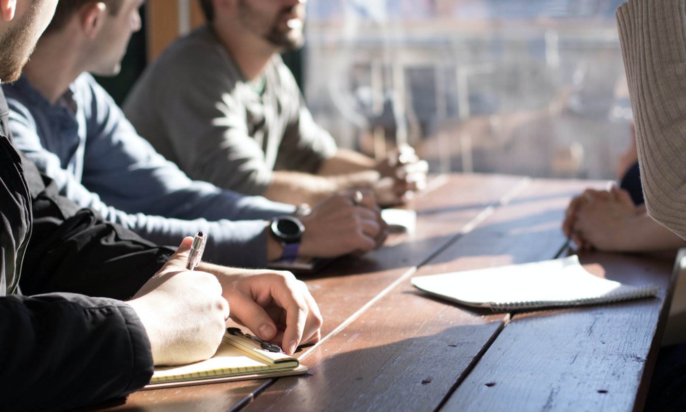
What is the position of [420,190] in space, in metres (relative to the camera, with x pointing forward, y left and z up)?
(1.95, -0.24, 0.05)

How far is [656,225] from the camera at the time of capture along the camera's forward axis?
1218 mm

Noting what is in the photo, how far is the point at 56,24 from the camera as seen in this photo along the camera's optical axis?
125 centimetres

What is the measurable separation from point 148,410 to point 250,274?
0.24 meters

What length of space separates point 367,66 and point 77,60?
3239mm

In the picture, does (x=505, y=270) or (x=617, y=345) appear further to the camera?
(x=505, y=270)

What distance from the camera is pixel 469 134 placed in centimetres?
420

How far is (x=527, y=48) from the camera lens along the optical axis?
395 cm

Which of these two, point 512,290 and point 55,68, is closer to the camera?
point 512,290

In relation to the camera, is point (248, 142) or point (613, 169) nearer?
point (248, 142)

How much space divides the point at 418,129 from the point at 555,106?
0.89 meters

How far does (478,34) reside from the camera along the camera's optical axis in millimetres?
4039

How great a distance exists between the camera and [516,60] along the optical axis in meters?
3.98

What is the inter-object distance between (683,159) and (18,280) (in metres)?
0.84

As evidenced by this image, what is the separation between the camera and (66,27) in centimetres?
127

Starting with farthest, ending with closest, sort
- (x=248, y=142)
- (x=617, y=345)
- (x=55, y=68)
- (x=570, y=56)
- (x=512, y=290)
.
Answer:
(x=570, y=56)
(x=248, y=142)
(x=55, y=68)
(x=512, y=290)
(x=617, y=345)

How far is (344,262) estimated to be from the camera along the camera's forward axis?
47.4 inches

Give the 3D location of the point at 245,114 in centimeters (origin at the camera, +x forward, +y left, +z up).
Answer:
(201, 31, 29)

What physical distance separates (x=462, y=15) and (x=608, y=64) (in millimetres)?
935

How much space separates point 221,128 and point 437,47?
2704 mm

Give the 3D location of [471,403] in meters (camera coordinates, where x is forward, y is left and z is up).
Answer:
(0.61, -0.12, -0.19)

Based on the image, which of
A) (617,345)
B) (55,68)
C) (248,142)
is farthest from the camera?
(248,142)

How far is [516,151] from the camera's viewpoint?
13.4ft
